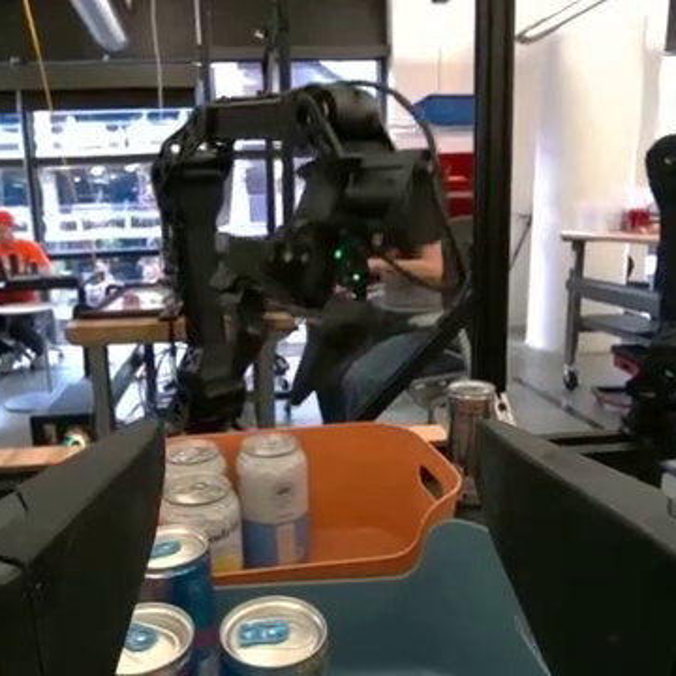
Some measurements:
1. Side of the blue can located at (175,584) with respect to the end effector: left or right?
left
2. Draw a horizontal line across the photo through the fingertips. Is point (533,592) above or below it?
below
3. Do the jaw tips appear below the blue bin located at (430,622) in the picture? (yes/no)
no
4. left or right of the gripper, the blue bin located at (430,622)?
right
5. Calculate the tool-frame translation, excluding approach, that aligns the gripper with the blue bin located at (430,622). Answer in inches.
4 in to the right, 11 in down
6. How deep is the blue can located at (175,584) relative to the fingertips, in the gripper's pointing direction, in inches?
about 8 in
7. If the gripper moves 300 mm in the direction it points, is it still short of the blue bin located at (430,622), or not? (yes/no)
no
